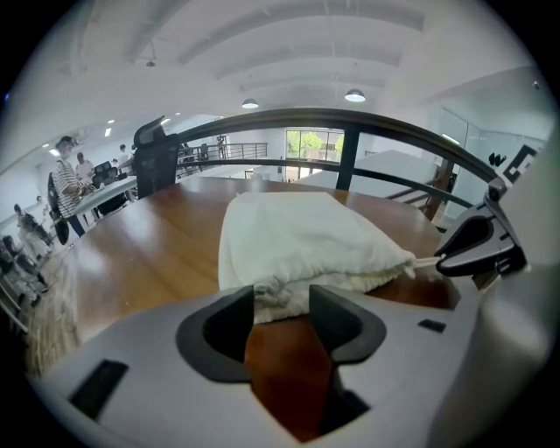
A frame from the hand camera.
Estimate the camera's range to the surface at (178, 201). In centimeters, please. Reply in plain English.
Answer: The depth of the surface at (178, 201) is 35.3 cm.
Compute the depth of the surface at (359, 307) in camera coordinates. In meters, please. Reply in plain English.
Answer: Relative to the camera, the surface at (359, 307) sits at a depth of 0.066 m.
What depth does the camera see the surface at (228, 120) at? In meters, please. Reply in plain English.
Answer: The depth of the surface at (228, 120) is 0.516 m.
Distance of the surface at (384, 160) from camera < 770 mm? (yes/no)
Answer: No
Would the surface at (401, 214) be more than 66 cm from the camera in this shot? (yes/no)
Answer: No
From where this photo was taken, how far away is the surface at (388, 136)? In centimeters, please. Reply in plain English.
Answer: The surface at (388, 136) has a depth from the camera of 35.0 cm.
